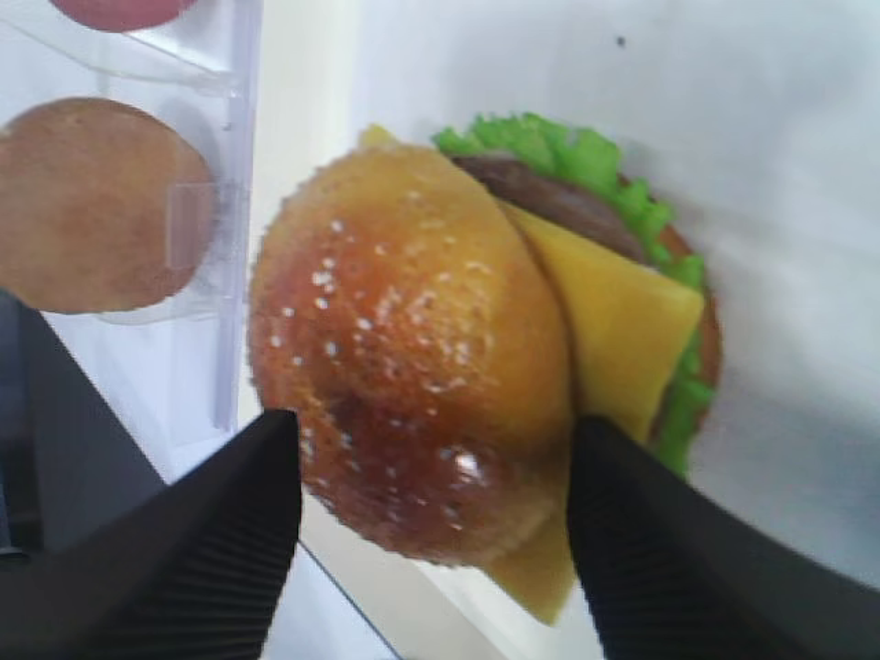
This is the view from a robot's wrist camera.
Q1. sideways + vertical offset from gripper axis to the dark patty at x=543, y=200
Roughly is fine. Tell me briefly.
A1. The offset is 0.02 m right and 0.04 m up.

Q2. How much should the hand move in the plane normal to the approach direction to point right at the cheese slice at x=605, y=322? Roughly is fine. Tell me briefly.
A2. You'd move 0.03 m right and 0.02 m up.

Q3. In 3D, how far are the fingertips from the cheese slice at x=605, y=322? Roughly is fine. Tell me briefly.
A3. roughly 0.04 m

